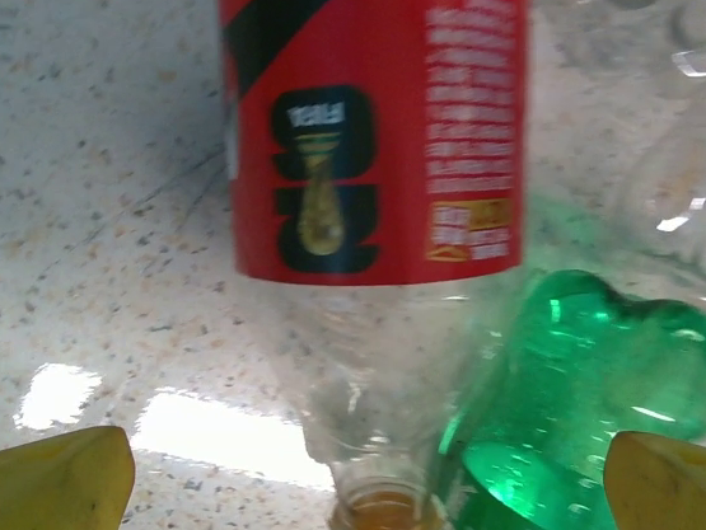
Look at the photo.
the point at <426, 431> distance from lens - 0.17 m.
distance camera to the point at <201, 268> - 0.15 m.
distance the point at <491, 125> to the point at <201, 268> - 0.10 m.
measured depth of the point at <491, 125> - 0.09 m.
